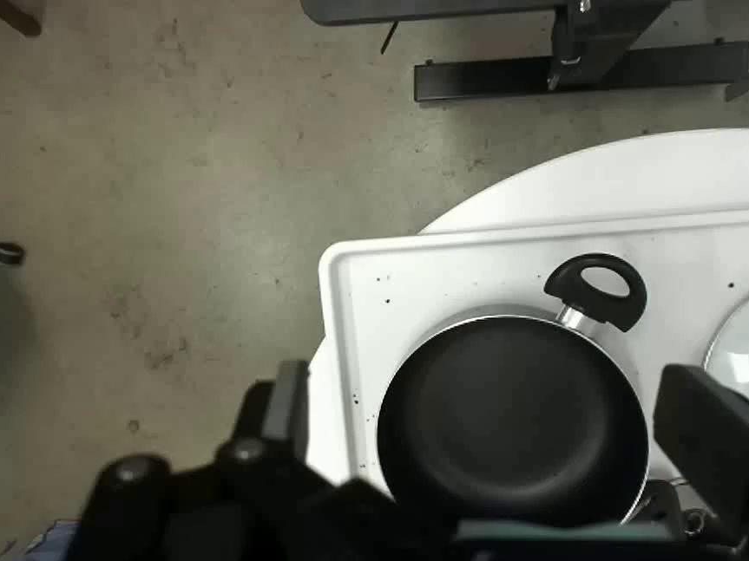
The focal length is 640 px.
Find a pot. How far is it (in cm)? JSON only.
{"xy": [511, 419], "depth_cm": 70.5}
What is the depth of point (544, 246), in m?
0.670
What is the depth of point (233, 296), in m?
1.682
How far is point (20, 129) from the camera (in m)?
1.719
